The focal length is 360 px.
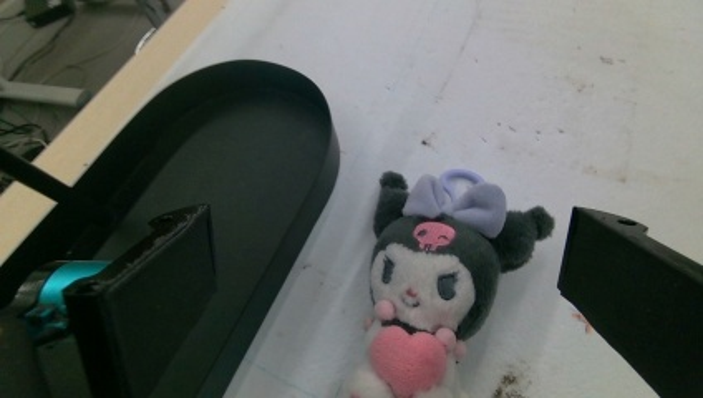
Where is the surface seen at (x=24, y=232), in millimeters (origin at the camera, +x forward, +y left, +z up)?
(285, 262, -27)

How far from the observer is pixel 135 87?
13.61 inches

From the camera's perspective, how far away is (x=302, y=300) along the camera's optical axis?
0.209 m

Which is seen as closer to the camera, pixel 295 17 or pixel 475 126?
pixel 475 126

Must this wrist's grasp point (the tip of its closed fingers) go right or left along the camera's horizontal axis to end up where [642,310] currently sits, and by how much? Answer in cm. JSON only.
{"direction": "right", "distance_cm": 4.2}

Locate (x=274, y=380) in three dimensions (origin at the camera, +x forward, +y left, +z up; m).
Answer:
(0.191, 0.041, -0.097)

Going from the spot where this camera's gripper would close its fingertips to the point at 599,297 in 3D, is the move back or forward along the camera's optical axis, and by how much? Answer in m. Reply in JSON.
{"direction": "back", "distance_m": 0.041}

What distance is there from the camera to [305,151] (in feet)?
0.842

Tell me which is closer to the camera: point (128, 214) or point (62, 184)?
point (62, 184)

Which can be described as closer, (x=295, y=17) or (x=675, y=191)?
(x=675, y=191)

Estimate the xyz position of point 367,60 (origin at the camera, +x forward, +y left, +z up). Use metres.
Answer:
(0.293, -0.013, 0.113)

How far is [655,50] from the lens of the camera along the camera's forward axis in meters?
0.255

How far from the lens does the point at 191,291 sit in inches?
3.07

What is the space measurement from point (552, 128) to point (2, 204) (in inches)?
17.32

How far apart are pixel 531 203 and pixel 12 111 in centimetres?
199.0

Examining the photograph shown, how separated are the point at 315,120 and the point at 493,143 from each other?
0.125m

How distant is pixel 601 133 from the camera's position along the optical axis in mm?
231

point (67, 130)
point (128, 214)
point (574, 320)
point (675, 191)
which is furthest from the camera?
point (67, 130)

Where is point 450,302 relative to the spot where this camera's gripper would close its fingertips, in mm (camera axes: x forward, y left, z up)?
(36, -31, -36)

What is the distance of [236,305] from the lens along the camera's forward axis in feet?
0.698

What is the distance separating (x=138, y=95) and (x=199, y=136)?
0.114 meters

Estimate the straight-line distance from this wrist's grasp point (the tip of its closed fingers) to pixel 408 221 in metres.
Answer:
0.063

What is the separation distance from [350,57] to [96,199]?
0.719ft

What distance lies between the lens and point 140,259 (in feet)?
0.207

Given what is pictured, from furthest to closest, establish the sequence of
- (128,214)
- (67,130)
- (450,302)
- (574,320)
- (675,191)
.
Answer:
1. (67,130)
2. (128,214)
3. (675,191)
4. (574,320)
5. (450,302)

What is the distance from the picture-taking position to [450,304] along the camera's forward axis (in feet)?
0.489

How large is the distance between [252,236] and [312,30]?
0.199 meters
